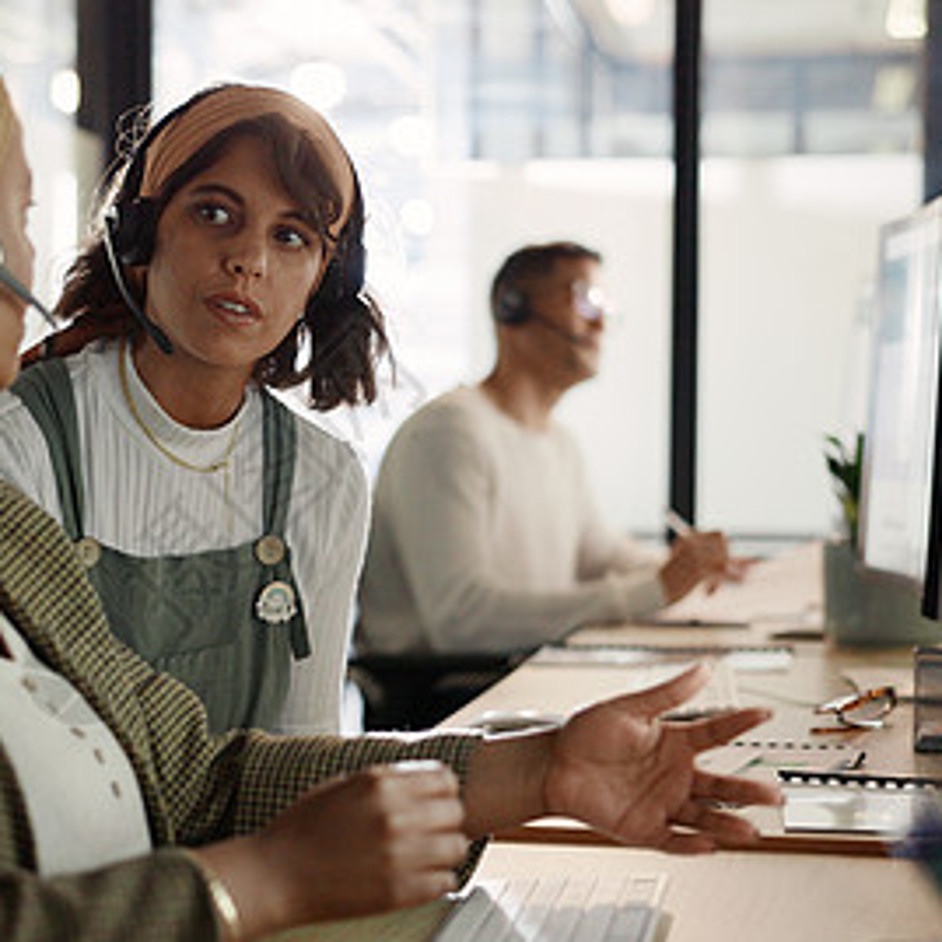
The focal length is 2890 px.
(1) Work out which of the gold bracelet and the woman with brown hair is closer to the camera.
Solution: gold bracelet
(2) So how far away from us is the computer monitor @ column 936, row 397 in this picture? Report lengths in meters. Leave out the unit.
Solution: 2.20
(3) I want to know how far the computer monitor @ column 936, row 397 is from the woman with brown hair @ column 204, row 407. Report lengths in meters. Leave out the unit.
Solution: 0.60
